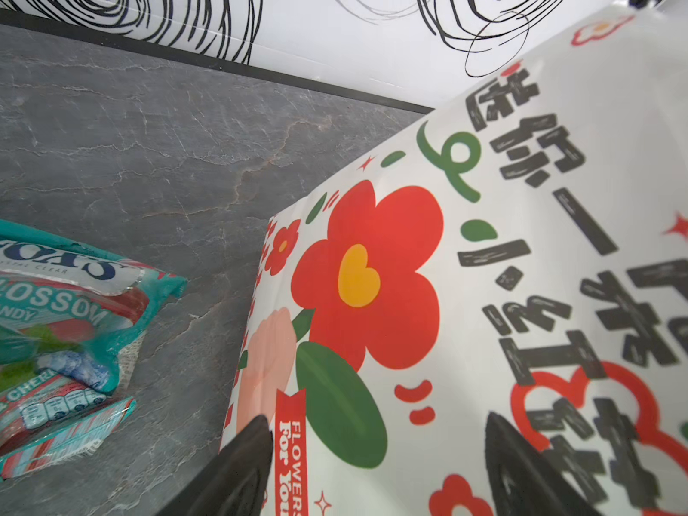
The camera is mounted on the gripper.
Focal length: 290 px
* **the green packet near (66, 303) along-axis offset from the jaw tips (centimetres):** 7.0
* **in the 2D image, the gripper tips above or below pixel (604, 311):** below
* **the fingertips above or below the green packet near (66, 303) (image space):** below
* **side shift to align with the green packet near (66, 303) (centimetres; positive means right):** -17.4
